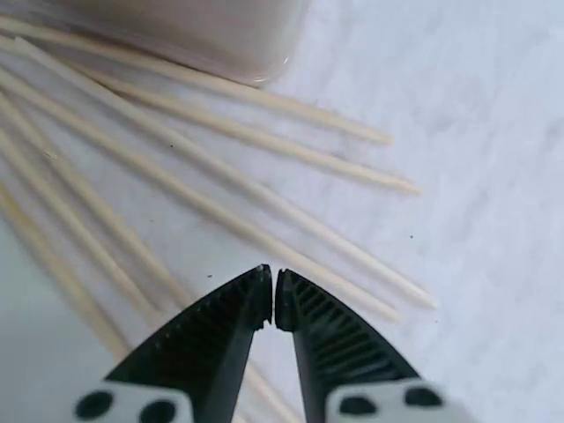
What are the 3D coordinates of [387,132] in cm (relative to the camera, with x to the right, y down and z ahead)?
(5.5, -3.7, 20.1)

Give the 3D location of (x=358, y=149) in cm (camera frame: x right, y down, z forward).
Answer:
(4.0, -2.8, 19.8)

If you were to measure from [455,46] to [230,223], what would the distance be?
14.9 cm

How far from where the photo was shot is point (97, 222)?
0.174 m

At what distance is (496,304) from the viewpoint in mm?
204

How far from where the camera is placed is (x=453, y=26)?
0.211 metres

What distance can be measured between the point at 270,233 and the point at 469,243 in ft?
0.332

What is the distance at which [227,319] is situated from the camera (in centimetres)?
10.2

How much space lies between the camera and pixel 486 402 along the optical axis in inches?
7.99

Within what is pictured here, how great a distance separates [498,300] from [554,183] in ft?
0.231

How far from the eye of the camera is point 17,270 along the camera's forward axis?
168 millimetres

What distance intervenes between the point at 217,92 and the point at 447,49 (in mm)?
122

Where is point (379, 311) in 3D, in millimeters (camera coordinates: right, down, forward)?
(50, 52, 195)

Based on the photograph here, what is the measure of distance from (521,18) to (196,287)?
222mm

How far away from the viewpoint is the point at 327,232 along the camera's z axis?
19.3 cm

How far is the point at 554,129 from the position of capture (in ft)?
0.711

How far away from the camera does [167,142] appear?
183mm

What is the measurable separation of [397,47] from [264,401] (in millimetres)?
184
